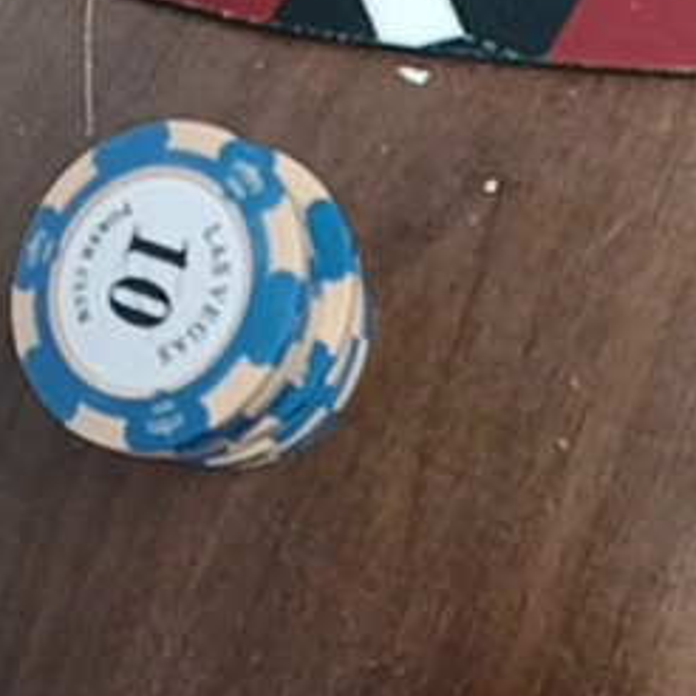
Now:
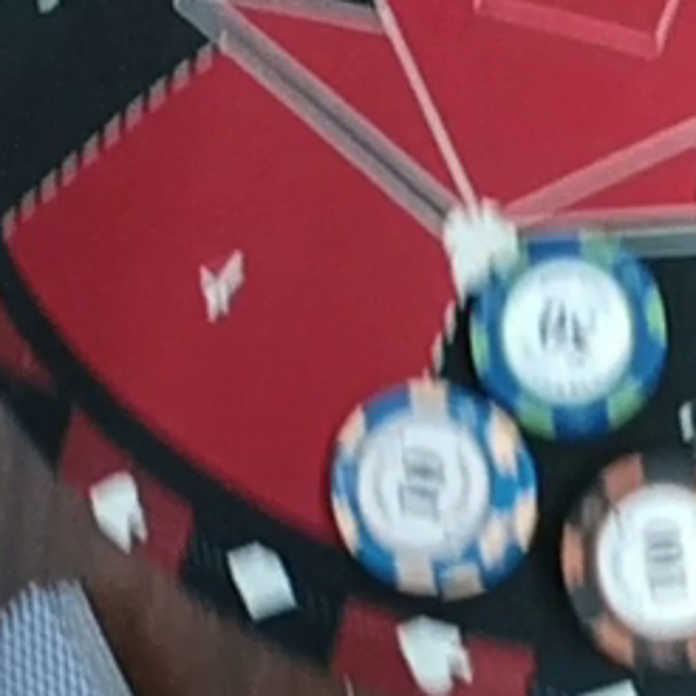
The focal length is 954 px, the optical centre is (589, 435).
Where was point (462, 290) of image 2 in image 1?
out of view
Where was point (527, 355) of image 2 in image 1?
out of view
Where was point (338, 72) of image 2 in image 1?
out of view
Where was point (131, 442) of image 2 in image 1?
out of view
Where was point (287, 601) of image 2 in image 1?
out of view
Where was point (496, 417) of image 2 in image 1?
out of view
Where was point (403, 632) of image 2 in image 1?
out of view
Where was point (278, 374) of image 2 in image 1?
out of view
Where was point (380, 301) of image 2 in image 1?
out of view
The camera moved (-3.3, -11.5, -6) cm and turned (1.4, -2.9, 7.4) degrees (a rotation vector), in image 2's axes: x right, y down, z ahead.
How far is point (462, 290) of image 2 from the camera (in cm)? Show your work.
In image 1: out of view, so can't triangulate
Estimated depth ~ 20.2 cm
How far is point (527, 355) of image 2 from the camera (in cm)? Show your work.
In image 1: out of view, so can't triangulate
Estimated depth ~ 19.3 cm
